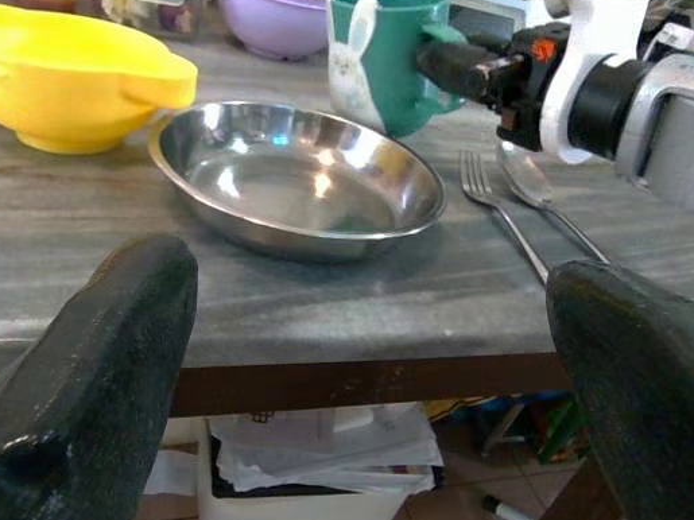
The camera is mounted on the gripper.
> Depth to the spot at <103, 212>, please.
It's about 10.5 in away.
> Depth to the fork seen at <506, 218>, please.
It's about 14.3 in away.
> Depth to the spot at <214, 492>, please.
It's about 27.0 in away.
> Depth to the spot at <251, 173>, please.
It's about 12.6 in away.
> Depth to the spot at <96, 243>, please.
It's about 9.7 in away.
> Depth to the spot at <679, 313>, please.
It's about 3.0 in away.
